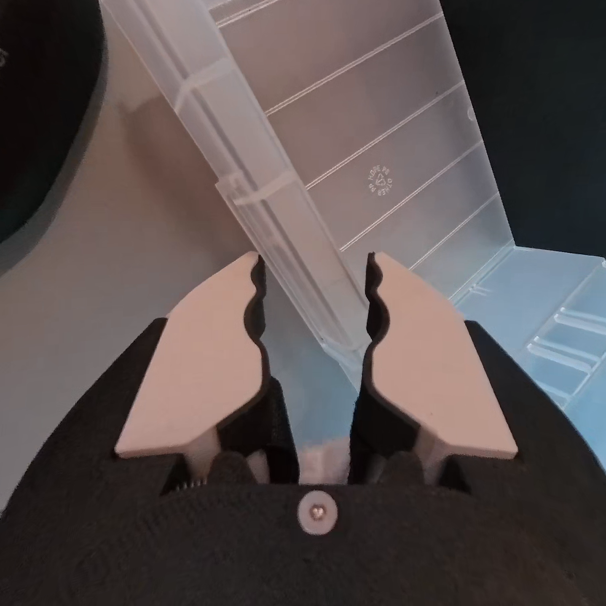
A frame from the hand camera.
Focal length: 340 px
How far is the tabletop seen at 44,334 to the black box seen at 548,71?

Approximately 23.5 centimeters

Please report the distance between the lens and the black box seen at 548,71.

Approximately 14.2 centimeters

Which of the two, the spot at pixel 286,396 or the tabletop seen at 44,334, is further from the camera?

The spot at pixel 286,396

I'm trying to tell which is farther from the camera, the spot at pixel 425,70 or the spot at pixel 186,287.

The spot at pixel 425,70

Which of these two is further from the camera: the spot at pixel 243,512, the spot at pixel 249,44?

The spot at pixel 249,44

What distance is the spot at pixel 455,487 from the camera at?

Approximately 6.2 centimeters

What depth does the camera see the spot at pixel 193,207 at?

Approximately 13.6 centimeters

